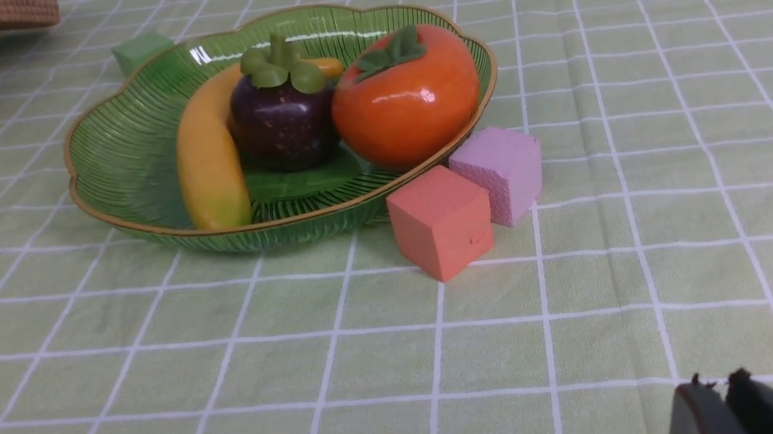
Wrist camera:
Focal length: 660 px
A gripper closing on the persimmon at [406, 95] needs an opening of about 8 centimetres.
